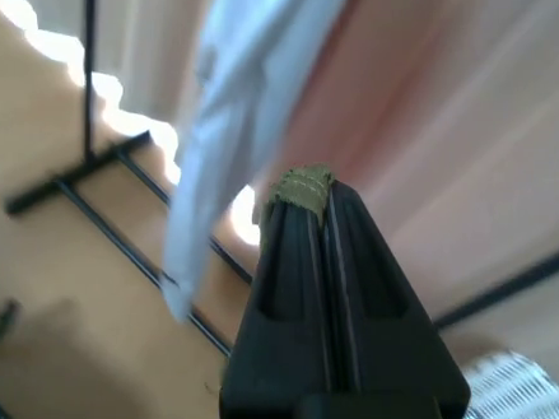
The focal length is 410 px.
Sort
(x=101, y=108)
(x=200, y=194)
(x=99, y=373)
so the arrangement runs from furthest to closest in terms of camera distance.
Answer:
(x=101, y=108), (x=99, y=373), (x=200, y=194)

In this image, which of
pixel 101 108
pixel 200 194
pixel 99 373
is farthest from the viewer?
pixel 101 108

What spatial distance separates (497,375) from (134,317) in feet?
2.21

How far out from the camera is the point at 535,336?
63.6 cm

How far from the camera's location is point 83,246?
87.2cm

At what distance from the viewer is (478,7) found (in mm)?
528

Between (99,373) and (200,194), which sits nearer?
(200,194)

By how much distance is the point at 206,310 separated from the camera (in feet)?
2.92

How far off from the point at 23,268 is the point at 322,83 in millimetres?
674

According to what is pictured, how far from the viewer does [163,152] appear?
1052 mm

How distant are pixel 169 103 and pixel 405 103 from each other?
1.846ft

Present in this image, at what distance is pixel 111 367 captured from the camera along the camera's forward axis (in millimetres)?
777

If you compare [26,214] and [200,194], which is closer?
[200,194]

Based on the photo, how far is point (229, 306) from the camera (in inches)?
36.02

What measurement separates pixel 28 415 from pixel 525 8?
96.3 cm

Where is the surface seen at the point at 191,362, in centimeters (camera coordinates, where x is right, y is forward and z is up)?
(-17.5, 82.6, -30.3)

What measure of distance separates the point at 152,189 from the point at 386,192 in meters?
0.54

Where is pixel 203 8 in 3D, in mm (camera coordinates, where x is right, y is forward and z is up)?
(-139, 751, 365)

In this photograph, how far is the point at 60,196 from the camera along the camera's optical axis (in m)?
0.91

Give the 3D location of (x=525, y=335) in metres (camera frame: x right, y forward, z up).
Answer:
(0.386, 0.644, -0.198)

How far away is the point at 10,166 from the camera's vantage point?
0.91m

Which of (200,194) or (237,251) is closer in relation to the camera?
(200,194)

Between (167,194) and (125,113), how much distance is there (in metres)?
0.26
